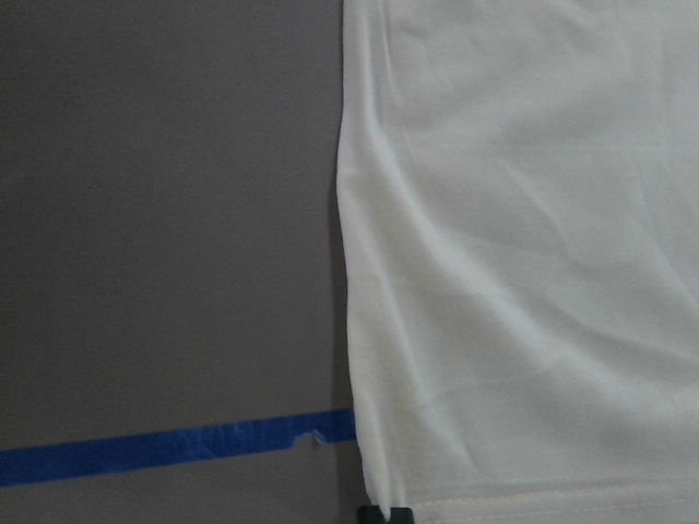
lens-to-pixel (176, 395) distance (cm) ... 15
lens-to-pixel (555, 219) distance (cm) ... 18
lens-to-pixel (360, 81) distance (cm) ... 16
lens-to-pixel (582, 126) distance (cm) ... 18
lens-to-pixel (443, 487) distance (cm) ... 17
